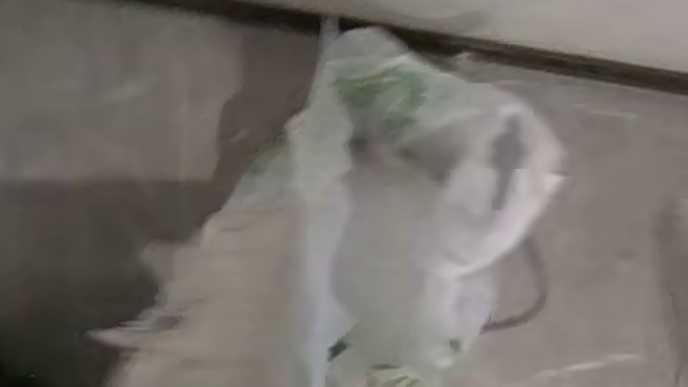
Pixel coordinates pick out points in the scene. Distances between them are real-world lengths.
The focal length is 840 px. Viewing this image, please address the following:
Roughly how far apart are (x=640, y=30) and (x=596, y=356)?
306 mm

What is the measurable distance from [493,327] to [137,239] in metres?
0.309

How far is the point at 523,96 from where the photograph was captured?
0.708m

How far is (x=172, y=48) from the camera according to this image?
27.69 inches

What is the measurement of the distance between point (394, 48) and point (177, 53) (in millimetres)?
244

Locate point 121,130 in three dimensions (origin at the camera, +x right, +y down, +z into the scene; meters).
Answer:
(-0.180, -0.050, 0.709)

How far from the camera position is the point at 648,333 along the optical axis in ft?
2.326

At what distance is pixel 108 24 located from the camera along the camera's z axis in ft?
2.308

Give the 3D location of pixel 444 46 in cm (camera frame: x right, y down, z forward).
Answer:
(8.4, -12.1, 70.1)

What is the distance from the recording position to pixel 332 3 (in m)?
0.618

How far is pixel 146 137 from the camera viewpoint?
70.8cm

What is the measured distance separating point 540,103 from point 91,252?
397mm

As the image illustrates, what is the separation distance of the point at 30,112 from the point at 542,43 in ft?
1.360

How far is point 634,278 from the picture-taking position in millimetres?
711

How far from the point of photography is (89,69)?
27.81 inches

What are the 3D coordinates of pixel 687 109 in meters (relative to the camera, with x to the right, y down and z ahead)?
(0.297, -0.073, 0.709)

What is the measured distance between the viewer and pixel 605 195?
711mm

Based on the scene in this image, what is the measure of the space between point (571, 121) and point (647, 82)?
0.071m
